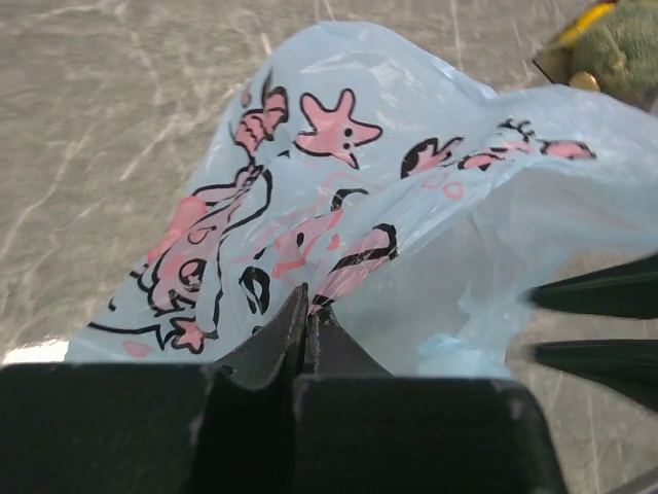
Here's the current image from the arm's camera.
the spot at pixel (211, 385) distance to camera: 37 millimeters
camera-to-spot at pixel (534, 471) distance: 29 millimeters
farther from camera (the spot at pixel (232, 385) vs the spot at pixel (638, 300)): the spot at pixel (638, 300)
